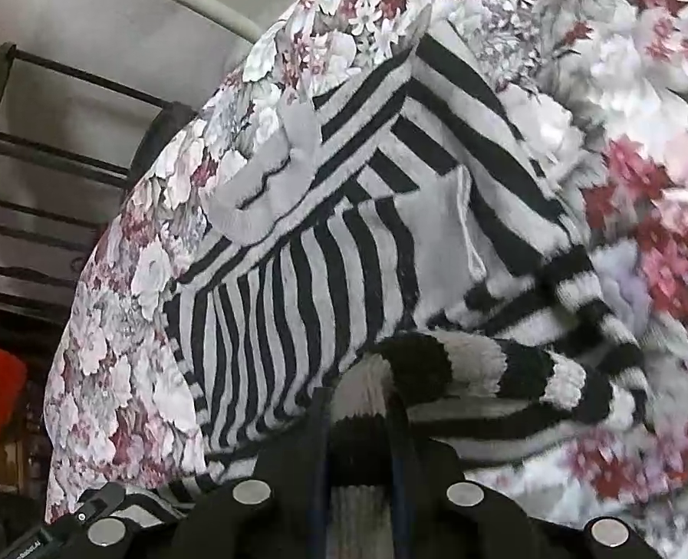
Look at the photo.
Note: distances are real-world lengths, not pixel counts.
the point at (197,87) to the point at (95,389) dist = 0.645 m.
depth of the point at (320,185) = 0.342 m.
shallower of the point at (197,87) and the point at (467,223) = The point at (467,223).
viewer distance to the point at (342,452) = 0.107 m.
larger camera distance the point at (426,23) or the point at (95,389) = The point at (95,389).
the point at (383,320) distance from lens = 0.270 m.
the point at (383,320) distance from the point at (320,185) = 0.124 m.
